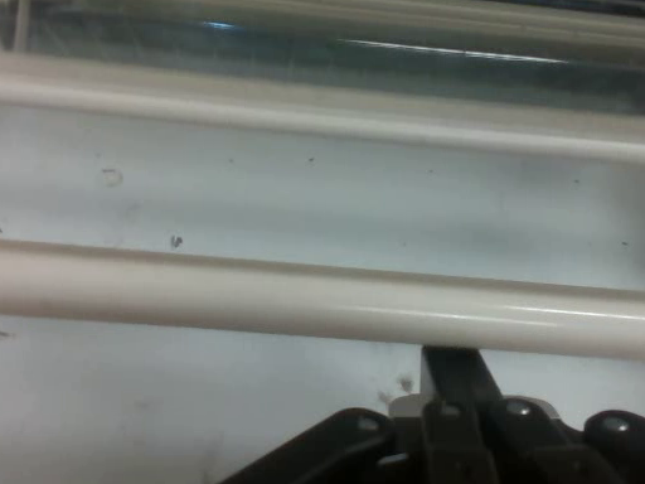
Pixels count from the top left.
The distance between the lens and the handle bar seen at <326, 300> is 185 millimeters.
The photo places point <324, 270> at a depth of 192 millimeters.
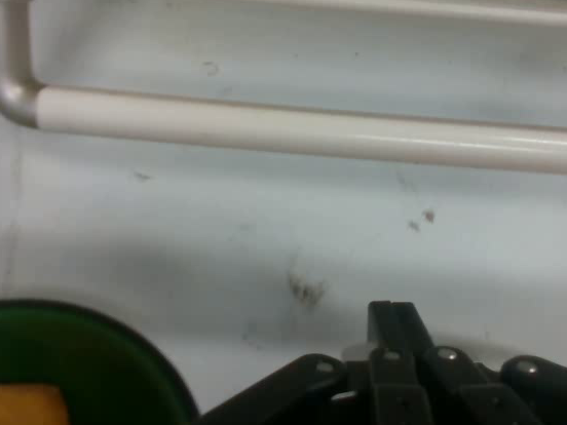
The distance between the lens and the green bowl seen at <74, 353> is 250 millimeters.
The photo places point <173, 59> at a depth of 414 millimeters.
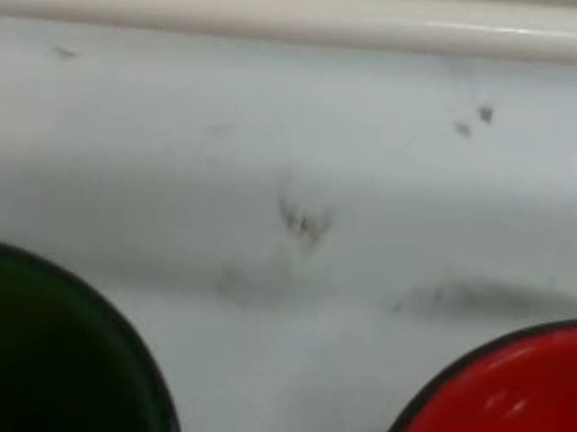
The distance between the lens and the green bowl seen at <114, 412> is 337 millimeters.
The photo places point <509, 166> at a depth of 428 millimeters.
